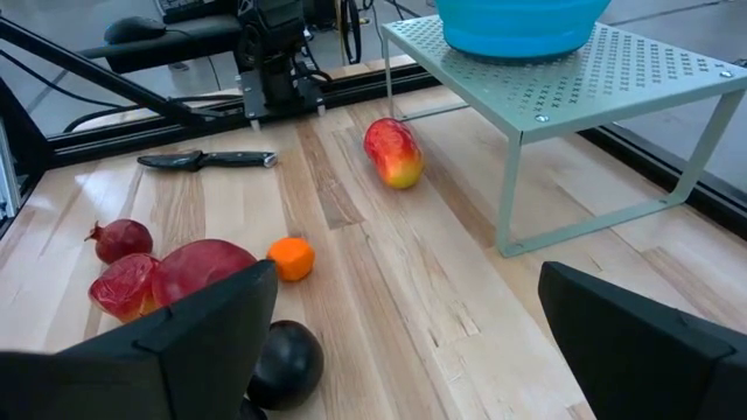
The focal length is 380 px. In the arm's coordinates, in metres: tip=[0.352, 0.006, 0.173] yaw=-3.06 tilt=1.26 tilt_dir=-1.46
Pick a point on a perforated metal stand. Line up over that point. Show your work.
Perforated metal stand: at (632, 76)
Spot straight below the gripper: below the picture
Gap right in the picture ≈ 0.204 m
Gap up in the picture ≈ 0.247 m
Picture right, in the arm's axes = (cos(yaw), sin(yaw)) = (cos(-3.06), sin(-3.06)) = (-0.997, -0.082)
Picture up, in the arm's axes = (-sin(yaw), cos(yaw)) = (0.082, -0.997)
Move = gap right * picture right + gap up * picture up = 0.204 * (-0.997, -0.082) + 0.247 * (0.082, -0.997) = (-0.183, -0.263) m
New position = tip + move = (0.352, 0.006) + (-0.183, -0.263) = (0.169, -0.257) m
Length of the move = sqrt((-0.183)^2 + (-0.263)^2) = 0.320 m
Lined up before moving (within 0.02 m)? 0.320 >= 0.02, so no
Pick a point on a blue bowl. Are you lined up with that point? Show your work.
Blue bowl: at (494, 28)
Spot straight below the gripper: below the picture
Gap right in the picture ≈ 0.092 m
Gap up in the picture ≈ 0.276 m
Picture right, in the arm's axes = (cos(yaw), sin(yaw)) = (cos(-3.06), sin(-3.06)) = (-0.997, -0.082)
Picture up, in the arm's axes = (-sin(yaw), cos(yaw)) = (0.082, -0.997)
Move = gap right * picture right + gap up * picture up = 0.092 * (-0.997, -0.082) + 0.276 * (0.082, -0.997) = (-0.069, -0.283) m
New position = tip + move = (0.352, 0.006) + (-0.069, -0.283) = (0.283, -0.277) m
Length of the move = sqrt((-0.069)^2 + (-0.283)^2) = 0.291 m
Lined up (within 0.02 m)? 0.291 >= 0.02, so no
